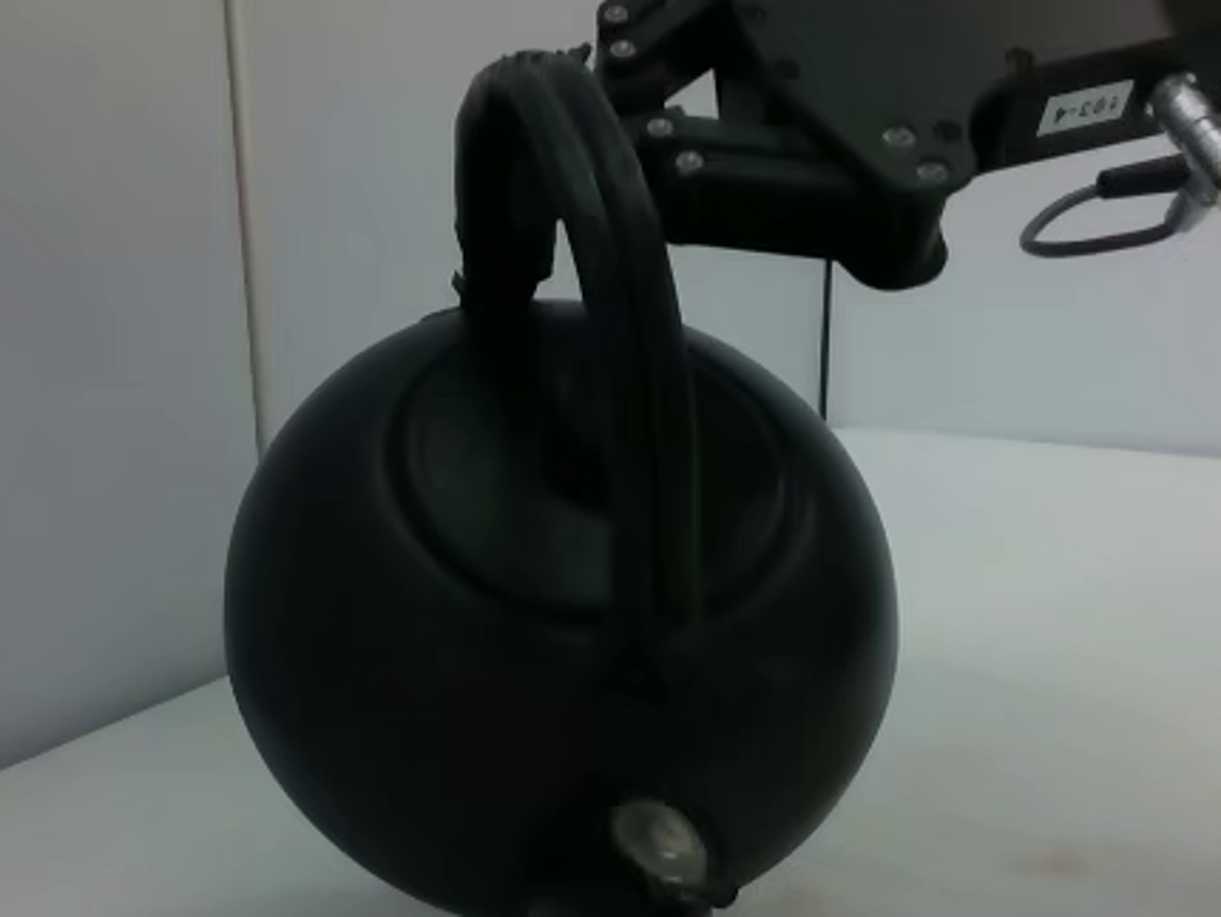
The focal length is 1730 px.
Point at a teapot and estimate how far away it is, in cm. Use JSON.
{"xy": [560, 611], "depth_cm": 26.8}
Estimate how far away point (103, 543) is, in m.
0.521
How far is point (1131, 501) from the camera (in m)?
0.714
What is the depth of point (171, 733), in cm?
52.4
